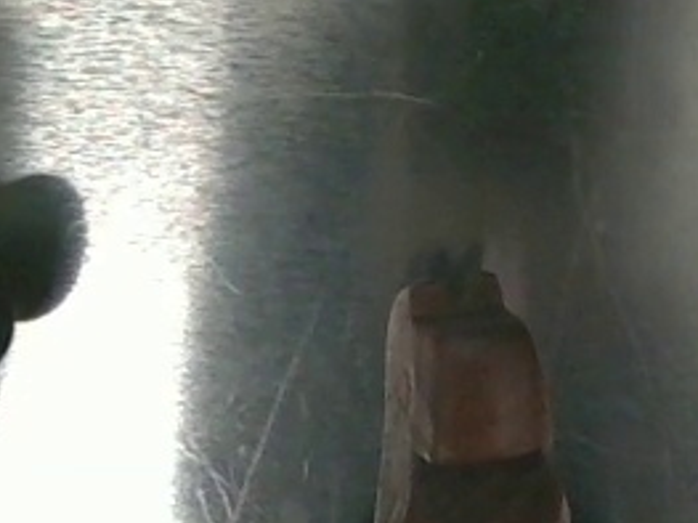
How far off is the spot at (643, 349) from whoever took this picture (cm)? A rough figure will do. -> 9 cm from the camera.
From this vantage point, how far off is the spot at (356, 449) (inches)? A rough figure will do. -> Close to 4 in.
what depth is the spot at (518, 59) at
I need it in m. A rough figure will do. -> That's 0.09 m.
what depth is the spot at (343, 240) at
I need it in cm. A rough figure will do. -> Somewhere near 9 cm.
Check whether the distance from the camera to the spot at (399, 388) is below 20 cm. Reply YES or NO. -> YES
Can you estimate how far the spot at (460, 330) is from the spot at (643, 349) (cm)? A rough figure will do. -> Around 2 cm, point to point.
